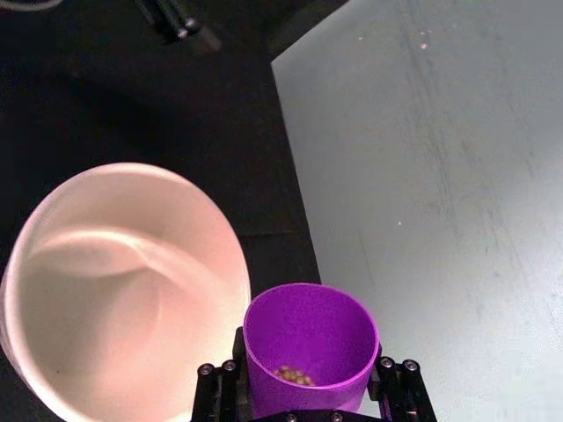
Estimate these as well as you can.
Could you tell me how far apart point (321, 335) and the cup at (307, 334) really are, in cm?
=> 0.7 centimeters
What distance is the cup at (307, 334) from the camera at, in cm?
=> 16.3 centimeters
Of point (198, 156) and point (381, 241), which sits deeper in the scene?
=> point (381, 241)
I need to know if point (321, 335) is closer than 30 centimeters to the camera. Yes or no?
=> yes
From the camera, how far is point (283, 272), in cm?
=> 39.8 centimeters
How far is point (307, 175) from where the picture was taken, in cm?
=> 82.4 centimeters
